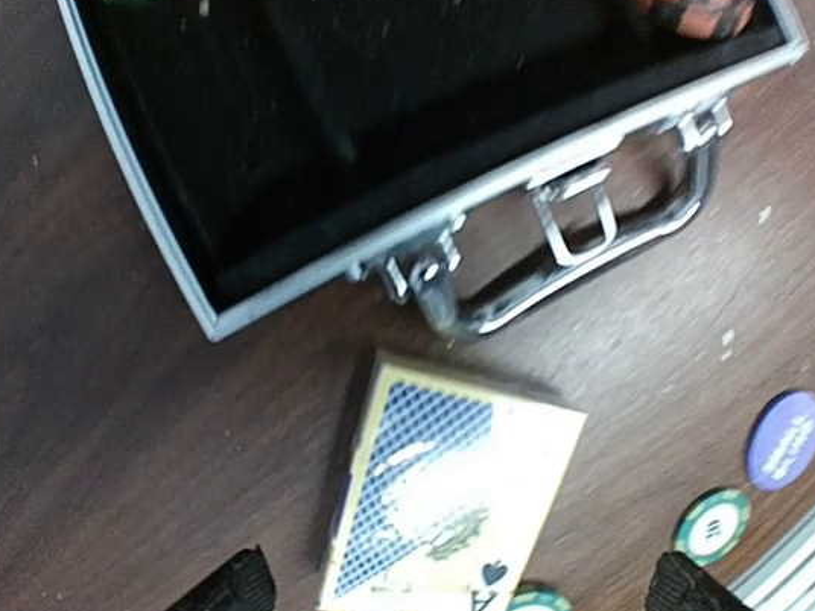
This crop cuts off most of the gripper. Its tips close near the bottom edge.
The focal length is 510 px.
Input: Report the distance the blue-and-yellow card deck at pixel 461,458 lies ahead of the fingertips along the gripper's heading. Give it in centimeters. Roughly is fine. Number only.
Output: 5
